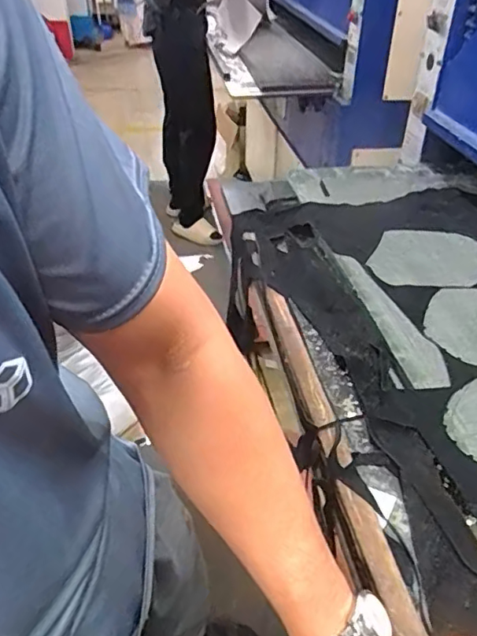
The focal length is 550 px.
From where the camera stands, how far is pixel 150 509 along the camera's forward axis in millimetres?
569

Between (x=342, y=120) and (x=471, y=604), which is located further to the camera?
(x=342, y=120)

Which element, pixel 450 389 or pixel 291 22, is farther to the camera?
pixel 291 22

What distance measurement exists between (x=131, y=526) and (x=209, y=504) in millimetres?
177

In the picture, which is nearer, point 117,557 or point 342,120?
point 117,557

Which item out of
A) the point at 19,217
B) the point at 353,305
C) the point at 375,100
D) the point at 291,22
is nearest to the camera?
the point at 19,217

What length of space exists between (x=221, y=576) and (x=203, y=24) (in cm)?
233.3

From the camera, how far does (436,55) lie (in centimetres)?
118.4

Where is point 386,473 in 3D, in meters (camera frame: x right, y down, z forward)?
(0.165, 0.174, 0.586)

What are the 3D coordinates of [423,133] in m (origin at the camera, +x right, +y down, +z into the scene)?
(0.437, -0.428, 1.303)

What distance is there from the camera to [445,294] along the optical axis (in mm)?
839

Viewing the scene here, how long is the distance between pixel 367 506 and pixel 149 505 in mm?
227

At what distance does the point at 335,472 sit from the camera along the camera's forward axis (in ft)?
1.851

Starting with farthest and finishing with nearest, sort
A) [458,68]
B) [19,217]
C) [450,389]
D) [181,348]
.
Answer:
[458,68], [450,389], [181,348], [19,217]

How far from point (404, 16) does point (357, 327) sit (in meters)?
1.293

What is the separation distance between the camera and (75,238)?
27.2 cm

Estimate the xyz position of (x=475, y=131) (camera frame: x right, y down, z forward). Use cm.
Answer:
(45.6, -35.4, 106.1)

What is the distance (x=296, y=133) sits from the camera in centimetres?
256.1

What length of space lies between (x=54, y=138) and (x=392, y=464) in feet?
1.598

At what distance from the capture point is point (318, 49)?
7.126ft

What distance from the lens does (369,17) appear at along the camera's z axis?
186.6 cm

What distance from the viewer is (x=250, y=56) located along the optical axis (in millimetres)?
2192

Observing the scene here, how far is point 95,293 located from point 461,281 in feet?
2.363
